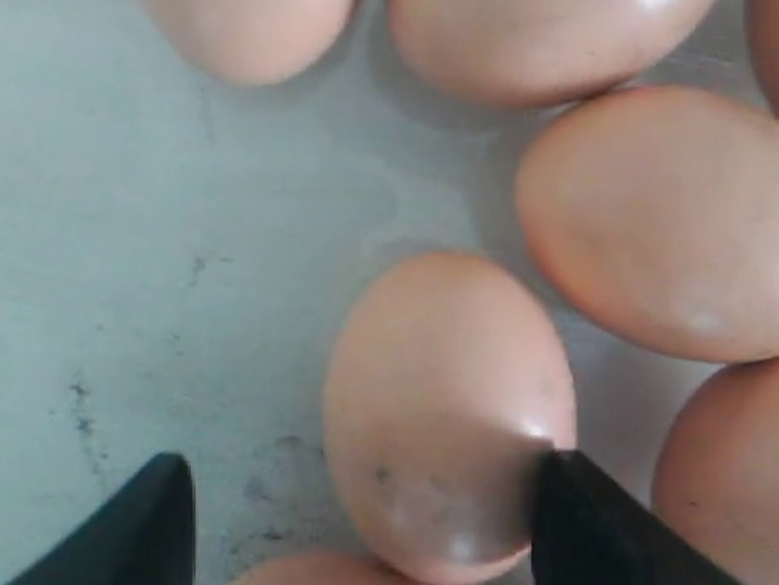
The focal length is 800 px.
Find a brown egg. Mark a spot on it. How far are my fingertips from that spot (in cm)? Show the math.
Where the fingertips would meet: pixel (366, 509), depth ≈ 12.0 cm
Brown egg: pixel (690, 224), depth ≈ 12.3 cm
Forward = object depth − fingertip depth = 12.3 − 12.0 = 0.3 cm
Right of the fingertips ≈ 4.9 cm
Down from the fingertips ≈ -4.3 cm
Straight-line distance = √(forward² + right² + down²) = √(0.3² + 4.9² + (-4.3)²) = 6.5 cm
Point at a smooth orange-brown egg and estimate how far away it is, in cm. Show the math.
Location: (501, 21)
Edge pixels: (390, 22), (698, 22)
Apparent span = 698 − 390 = 308 px
True span ≈ 4.8 cm
Depth = focal length × true span / apparent span = 800 × 4.8 / 308 = 12.5 cm
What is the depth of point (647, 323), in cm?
13.0
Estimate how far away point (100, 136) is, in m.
0.159
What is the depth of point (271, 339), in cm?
16.4
